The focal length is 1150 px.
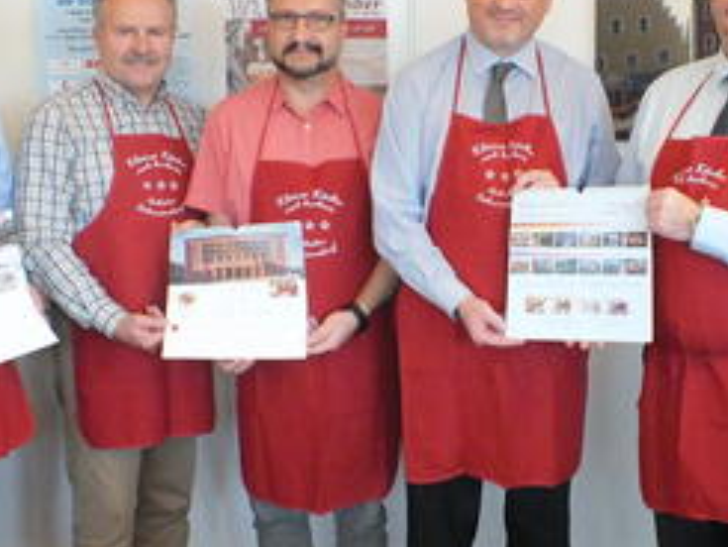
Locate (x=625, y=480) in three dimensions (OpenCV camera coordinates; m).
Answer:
(0.77, 0.61, 3.33)

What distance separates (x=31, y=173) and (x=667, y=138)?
54.7 inches

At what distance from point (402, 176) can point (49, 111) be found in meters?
0.82

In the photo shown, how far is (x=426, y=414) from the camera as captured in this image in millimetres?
2540

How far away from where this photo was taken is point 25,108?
10.8 feet

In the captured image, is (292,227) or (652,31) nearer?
(292,227)

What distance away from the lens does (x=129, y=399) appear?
9.06 ft

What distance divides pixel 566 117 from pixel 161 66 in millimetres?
942

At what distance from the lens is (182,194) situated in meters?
2.76

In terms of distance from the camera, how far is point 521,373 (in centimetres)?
247

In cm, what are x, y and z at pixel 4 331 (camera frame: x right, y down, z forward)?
(-72, 12, 248)

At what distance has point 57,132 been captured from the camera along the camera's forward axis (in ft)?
8.76

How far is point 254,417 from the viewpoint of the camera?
2.77 m

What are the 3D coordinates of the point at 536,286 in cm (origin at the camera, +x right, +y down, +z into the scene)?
(35, 3, 231)

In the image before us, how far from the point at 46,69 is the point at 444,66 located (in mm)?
1272

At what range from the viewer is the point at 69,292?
2622 millimetres

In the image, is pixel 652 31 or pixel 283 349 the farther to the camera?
pixel 652 31

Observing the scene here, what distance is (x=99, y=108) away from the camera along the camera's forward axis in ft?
8.88

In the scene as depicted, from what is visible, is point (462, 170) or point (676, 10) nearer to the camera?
point (462, 170)

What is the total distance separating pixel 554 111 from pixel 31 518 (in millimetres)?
1994

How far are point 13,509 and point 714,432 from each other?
2125 millimetres
